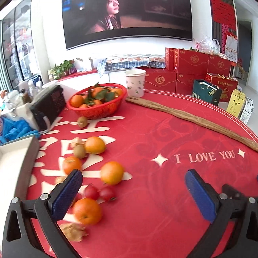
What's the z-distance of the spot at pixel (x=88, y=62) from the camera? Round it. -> Roughly 58 inches
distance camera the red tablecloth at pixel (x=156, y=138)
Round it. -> Roughly 9 inches
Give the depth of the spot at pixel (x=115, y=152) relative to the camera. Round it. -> Roughly 9 inches
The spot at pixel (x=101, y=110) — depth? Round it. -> Roughly 11 inches
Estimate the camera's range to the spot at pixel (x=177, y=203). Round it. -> Roughly 5 inches
